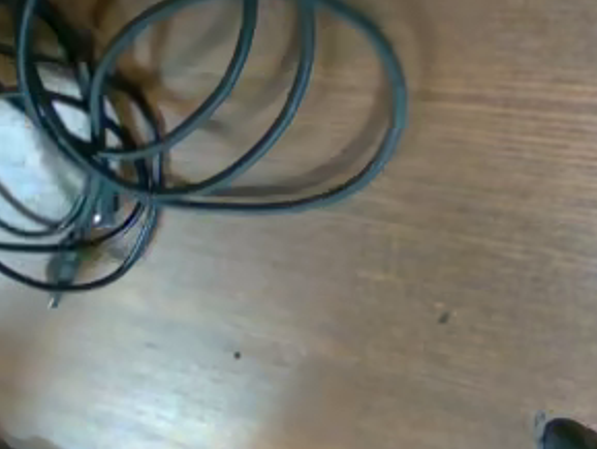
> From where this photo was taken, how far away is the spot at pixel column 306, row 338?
25.0 centimetres.
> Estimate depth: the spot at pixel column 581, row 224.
19.0 centimetres.
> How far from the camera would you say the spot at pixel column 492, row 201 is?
19.5 centimetres.
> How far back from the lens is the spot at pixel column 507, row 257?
20.3 centimetres.
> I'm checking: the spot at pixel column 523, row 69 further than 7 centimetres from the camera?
Yes.
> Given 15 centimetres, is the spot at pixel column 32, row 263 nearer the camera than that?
No.
